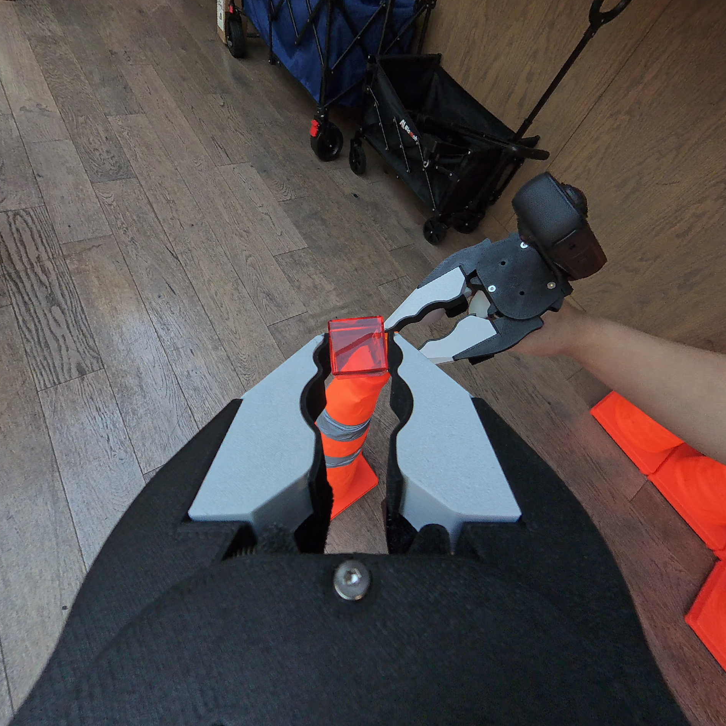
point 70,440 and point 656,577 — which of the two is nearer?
point 70,440

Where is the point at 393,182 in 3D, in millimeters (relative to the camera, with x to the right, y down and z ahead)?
(164, -982, 1690)

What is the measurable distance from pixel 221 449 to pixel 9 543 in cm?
109.4

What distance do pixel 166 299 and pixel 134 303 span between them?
0.318 feet

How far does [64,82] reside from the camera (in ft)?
4.858

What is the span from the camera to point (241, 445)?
7.9 cm

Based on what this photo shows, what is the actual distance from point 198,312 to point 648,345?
1176 millimetres

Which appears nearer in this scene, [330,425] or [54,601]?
[330,425]

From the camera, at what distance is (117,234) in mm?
1158

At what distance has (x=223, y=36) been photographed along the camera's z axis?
1.920 meters

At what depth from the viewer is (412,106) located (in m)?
1.575

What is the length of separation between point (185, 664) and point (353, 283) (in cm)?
131.5

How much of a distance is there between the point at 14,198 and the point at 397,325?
5.472 feet

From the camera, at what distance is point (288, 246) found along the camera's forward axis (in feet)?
4.316

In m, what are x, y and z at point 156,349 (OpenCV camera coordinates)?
(-0.672, -0.044, 0.994)

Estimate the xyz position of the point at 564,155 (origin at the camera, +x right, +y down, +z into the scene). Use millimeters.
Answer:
(800, -827, 1236)

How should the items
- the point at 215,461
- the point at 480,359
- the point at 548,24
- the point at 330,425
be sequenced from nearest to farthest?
the point at 215,461, the point at 480,359, the point at 330,425, the point at 548,24

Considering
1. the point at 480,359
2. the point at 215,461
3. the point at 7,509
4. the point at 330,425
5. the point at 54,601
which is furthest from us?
the point at 7,509

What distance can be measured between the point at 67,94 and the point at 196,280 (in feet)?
4.153

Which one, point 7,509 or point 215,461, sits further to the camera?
point 7,509

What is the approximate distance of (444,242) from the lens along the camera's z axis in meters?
1.557

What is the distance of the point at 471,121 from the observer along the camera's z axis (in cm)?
143.1

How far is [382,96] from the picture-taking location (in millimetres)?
1327
